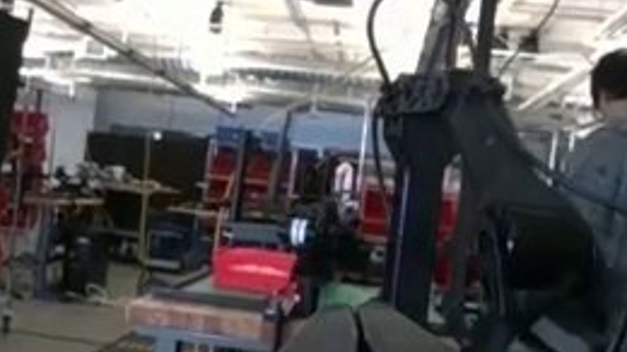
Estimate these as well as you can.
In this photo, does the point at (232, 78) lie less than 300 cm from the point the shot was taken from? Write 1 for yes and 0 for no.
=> 0
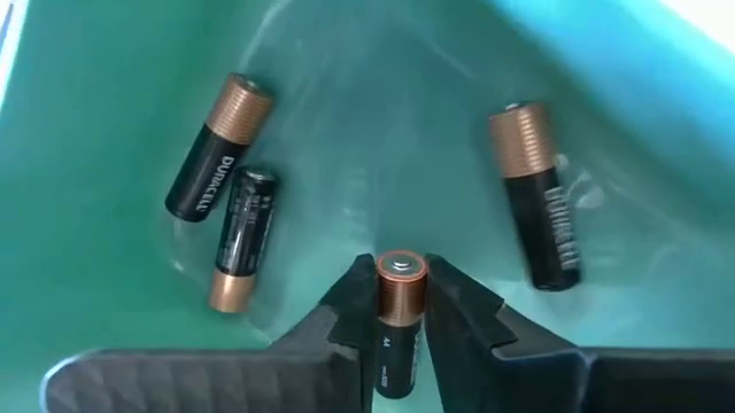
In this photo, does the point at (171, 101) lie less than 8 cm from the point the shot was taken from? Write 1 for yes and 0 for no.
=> 0
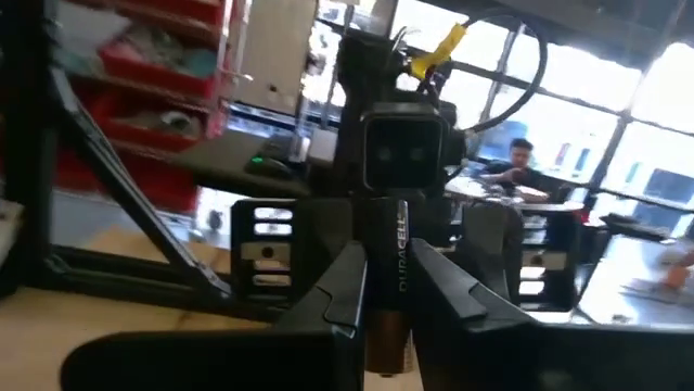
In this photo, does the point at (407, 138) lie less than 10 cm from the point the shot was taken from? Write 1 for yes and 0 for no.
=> 0
